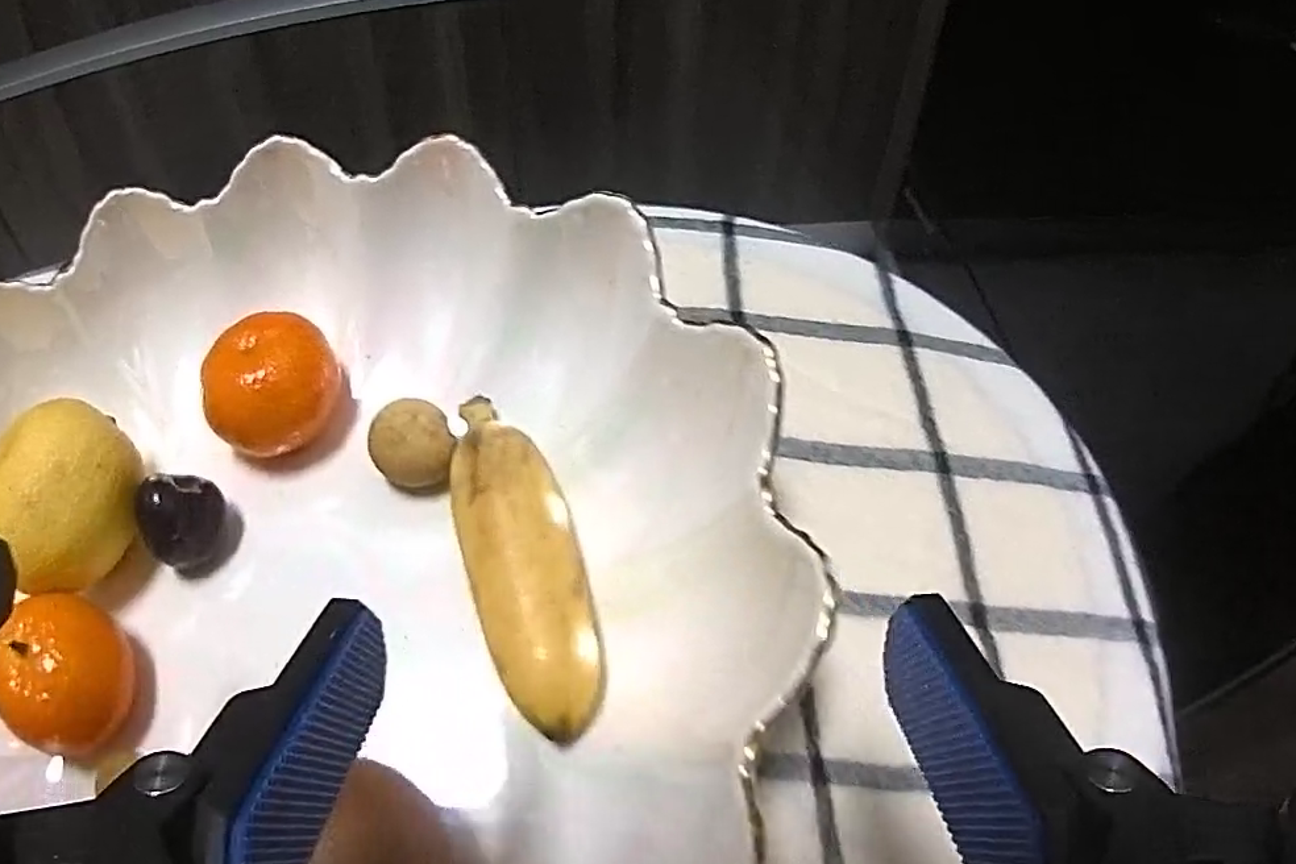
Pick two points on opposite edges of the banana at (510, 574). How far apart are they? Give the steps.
Physical size ≈ 3.0 cm
Edge pixels: (469, 586), (582, 556)
Size in the image = √((582 − 469)² + (586 − 556)²) = 117 px
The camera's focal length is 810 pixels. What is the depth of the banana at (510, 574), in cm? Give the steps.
Depth = focal length × physical size ÷ size in the image = 810 × 3.0 ÷ 117 = 20.8 cm
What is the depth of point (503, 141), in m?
0.76
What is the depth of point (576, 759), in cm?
19.1
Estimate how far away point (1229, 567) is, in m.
0.40
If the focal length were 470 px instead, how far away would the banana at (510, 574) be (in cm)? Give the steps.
Depth = focal length × physical size ÷ size in the image = 470 × 3.0 ÷ 117 = 12.1 cm
